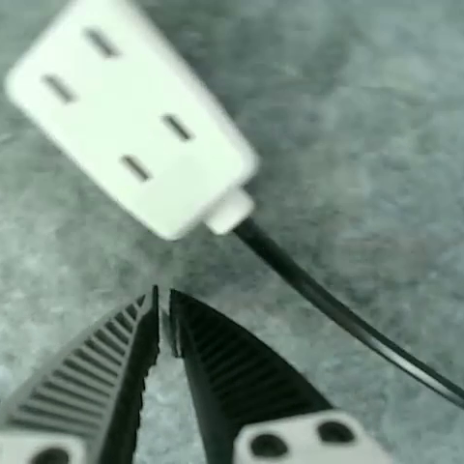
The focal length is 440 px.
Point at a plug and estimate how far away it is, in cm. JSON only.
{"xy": [101, 81], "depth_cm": 8.0}
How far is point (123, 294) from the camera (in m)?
0.116
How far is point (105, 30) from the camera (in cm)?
7.7
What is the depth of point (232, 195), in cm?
9.1
